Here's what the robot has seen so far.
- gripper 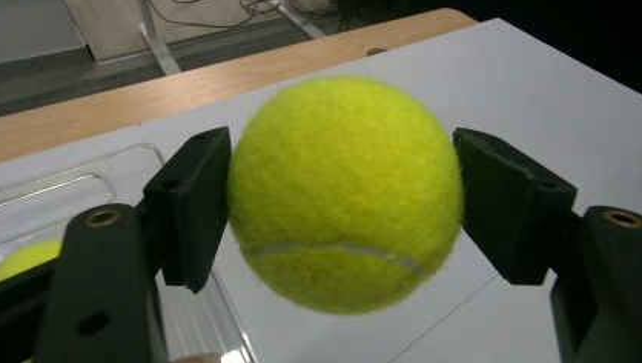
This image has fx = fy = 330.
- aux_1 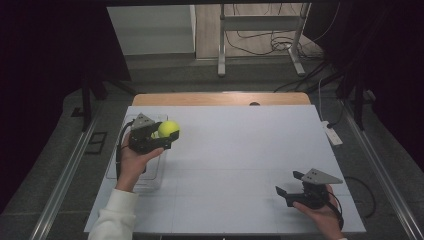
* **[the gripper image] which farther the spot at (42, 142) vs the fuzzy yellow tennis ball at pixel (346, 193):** spot at (42, 142)
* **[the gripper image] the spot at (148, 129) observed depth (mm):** 330
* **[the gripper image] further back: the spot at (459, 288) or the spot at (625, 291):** spot at (459, 288)
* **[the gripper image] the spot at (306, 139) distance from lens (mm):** 73
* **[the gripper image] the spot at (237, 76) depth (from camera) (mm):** 438
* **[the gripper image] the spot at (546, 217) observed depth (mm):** 77
